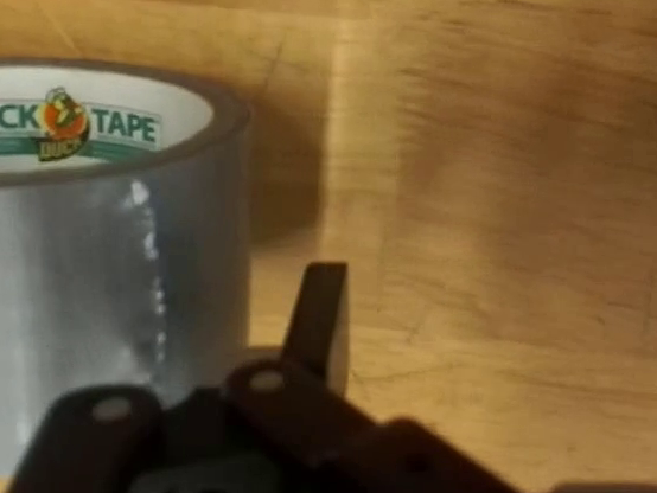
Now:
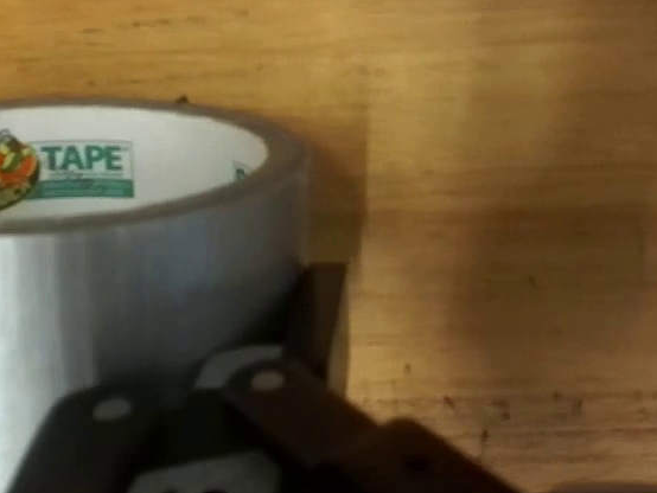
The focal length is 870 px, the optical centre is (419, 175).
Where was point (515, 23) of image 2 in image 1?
out of view
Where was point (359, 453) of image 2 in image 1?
on the gripper
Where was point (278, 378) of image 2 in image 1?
on the gripper
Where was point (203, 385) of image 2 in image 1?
on the gripper
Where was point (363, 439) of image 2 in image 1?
on the gripper
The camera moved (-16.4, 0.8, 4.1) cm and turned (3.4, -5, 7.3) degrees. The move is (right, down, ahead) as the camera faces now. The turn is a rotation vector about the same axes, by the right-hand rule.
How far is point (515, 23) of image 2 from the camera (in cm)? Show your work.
Same point in image 1: out of view, so can't triangulate
Depth by eye: about 17.9 cm
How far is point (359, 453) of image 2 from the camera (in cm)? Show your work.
Same point in image 1: it moves with the camera, so can't triangulate
Depth by eye: about 9.3 cm
